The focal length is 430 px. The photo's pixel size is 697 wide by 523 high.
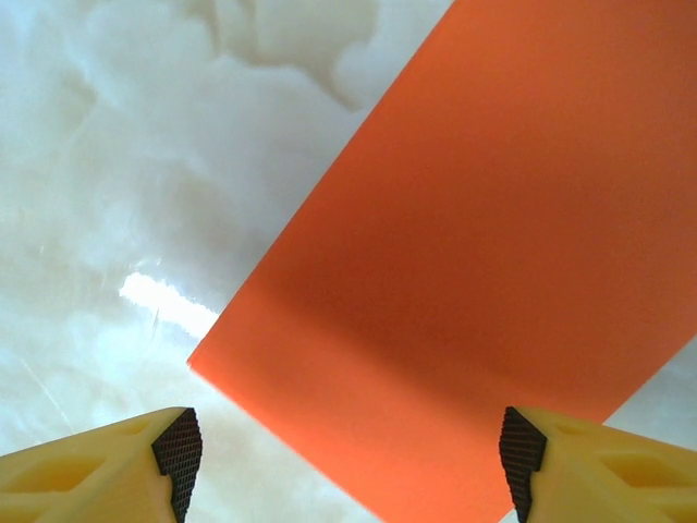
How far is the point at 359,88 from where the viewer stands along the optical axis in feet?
0.330

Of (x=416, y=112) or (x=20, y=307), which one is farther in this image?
(x=20, y=307)

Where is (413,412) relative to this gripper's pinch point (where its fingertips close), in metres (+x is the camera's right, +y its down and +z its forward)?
(0.017, 0.005, 0.024)

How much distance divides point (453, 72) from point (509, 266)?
48mm

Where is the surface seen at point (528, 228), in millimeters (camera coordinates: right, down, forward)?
(44, -9, 104)

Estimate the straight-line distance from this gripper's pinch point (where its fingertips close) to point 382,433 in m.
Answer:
0.030

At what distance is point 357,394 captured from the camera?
0.118m

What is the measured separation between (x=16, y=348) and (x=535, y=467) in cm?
14.0

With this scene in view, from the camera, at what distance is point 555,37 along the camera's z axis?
0.311ft

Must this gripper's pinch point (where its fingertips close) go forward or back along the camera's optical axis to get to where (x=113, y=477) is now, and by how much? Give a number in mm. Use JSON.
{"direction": "back", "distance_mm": 30}

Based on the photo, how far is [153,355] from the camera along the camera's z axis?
0.121 metres

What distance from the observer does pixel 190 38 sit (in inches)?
3.99

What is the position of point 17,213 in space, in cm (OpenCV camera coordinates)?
(-8.9, -1.4, 11.5)

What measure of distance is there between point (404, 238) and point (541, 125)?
0.135ft

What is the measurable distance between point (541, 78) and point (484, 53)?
0.014 m

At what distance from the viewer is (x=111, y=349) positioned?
0.121 m

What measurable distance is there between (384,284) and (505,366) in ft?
0.127

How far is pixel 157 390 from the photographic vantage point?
123mm

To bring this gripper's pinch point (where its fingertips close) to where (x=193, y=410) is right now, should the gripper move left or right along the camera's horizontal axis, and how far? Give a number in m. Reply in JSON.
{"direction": "left", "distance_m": 0.034}

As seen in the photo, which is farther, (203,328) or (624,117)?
(203,328)

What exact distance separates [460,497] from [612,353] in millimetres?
58

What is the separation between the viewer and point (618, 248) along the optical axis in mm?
104

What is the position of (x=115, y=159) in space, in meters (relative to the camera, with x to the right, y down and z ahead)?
(-0.060, -0.027, 0.109)

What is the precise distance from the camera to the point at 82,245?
115 millimetres
